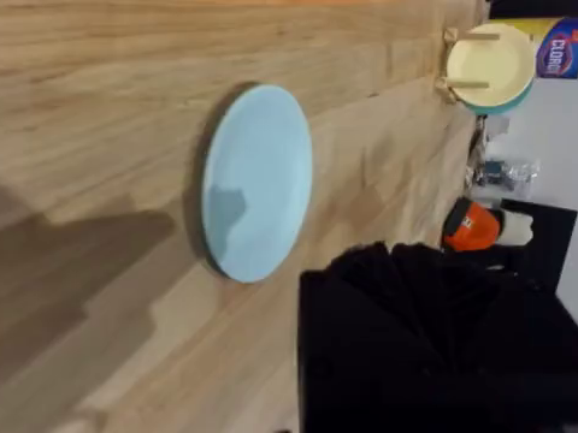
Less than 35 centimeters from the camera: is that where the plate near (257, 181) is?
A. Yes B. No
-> A
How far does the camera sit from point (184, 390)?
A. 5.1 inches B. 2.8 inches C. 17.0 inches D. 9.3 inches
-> D
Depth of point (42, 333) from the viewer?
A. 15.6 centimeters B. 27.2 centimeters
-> A
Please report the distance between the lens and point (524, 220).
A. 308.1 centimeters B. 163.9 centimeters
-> B
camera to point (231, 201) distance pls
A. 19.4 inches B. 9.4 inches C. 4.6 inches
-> B
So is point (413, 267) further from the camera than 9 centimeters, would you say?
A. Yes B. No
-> A
